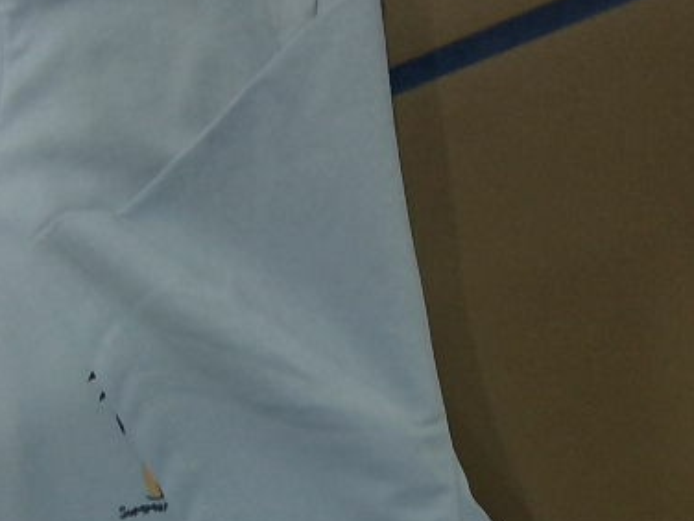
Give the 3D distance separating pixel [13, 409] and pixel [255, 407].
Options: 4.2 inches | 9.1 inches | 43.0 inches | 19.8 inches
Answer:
4.2 inches
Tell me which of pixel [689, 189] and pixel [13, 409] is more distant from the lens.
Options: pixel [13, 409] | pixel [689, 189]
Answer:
pixel [13, 409]
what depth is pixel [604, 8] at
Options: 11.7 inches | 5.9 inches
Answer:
11.7 inches
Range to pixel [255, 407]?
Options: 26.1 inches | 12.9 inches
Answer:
12.9 inches
